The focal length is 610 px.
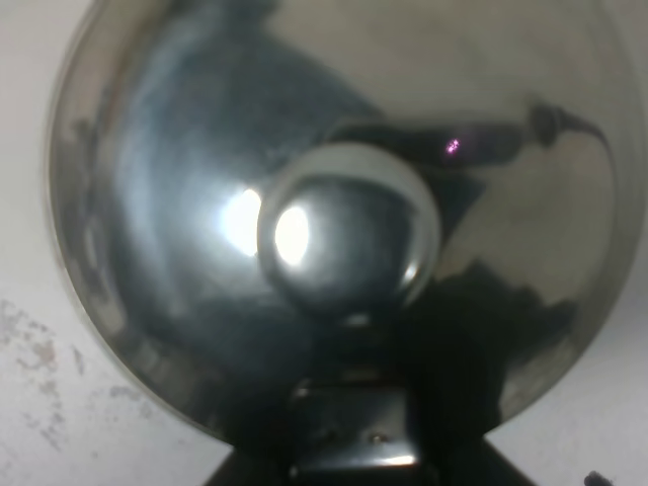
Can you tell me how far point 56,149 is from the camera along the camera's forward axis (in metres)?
0.163

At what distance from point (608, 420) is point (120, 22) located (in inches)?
6.70

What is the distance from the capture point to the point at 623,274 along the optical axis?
6.71 inches

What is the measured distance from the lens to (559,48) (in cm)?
16.0

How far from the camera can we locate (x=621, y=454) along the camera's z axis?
7.06 inches

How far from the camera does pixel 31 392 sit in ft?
0.582

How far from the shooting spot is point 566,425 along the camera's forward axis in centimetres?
17.8

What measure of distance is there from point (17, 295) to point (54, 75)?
6.1 centimetres

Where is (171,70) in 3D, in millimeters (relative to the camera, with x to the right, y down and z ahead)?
(-37, -42, 149)

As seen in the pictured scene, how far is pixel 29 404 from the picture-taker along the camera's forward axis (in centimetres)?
17.8

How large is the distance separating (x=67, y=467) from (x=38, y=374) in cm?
2.9

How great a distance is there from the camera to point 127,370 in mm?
167

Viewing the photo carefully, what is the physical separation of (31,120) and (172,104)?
4.6cm

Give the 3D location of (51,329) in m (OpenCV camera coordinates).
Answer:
(-0.077, 0.024, 0.175)
